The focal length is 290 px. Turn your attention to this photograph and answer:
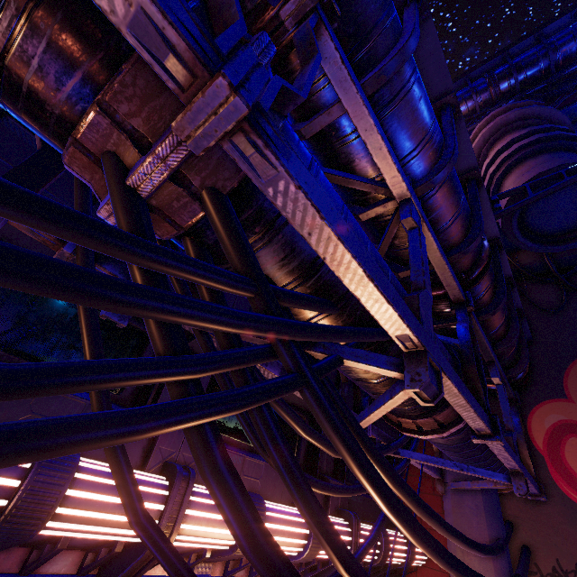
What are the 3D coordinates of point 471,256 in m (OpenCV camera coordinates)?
(3.32, -0.58, 5.24)

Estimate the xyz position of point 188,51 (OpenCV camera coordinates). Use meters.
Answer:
(-0.37, -0.89, 1.08)

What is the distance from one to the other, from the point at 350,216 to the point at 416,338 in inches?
47.1

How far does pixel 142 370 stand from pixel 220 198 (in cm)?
107

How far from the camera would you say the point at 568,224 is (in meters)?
8.10

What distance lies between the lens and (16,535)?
2.88m

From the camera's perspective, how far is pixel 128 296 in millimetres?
1059

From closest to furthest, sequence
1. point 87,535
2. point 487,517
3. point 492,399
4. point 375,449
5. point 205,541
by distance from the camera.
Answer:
1. point 375,449
2. point 87,535
3. point 205,541
4. point 487,517
5. point 492,399

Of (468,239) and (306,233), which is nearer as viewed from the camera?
(306,233)

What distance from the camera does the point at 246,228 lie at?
2033 millimetres

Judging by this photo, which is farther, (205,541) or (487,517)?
(487,517)

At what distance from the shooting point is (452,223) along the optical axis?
4695mm

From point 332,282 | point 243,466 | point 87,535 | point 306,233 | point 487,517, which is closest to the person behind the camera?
point 306,233

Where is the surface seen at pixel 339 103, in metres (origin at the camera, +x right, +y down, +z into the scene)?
(0.58, -2.11, 3.29)

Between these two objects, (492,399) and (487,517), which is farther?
(492,399)

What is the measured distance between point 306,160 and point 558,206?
9314mm

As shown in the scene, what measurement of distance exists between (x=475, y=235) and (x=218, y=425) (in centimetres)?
614

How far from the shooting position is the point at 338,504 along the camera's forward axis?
7.32 metres

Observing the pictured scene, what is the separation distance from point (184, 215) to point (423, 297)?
7.65 feet

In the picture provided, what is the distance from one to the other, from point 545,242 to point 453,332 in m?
4.68

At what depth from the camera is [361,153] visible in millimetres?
3840

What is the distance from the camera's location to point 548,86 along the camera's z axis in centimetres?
2686

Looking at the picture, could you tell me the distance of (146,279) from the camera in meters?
1.56
